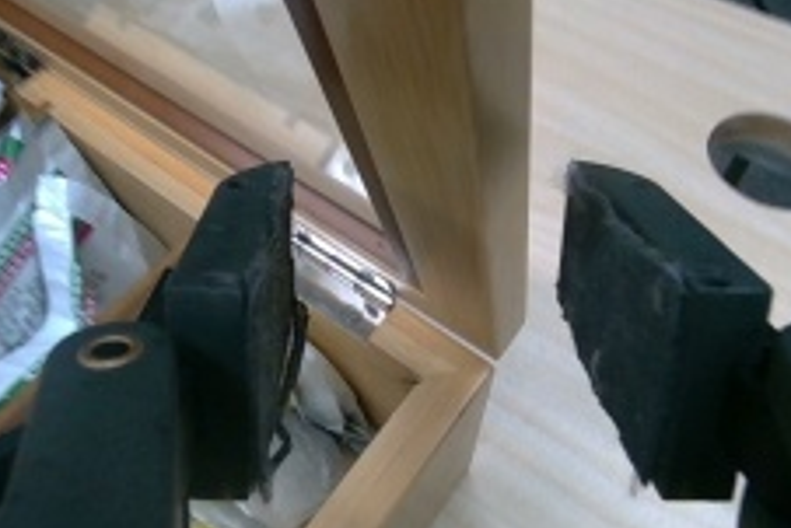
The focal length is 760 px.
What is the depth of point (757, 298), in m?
0.071
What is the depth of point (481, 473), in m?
0.229
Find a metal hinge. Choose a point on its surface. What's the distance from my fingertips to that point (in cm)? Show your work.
Where the fingertips would meet: at (422, 215), depth ≈ 11.2 cm
Metal hinge: at (344, 288), depth ≈ 18.5 cm
Ahead = object depth - fingertip depth = 18.5 - 11.2 = 7.3 cm
Right of the fingertips ≈ -1.3 cm
Down from the fingertips ≈ 2.2 cm
Distance = √(ahead² + right² + down²) = √(7.3² + (-1.3)² + 2.2²) = 7.7 cm
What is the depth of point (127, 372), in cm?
6.4
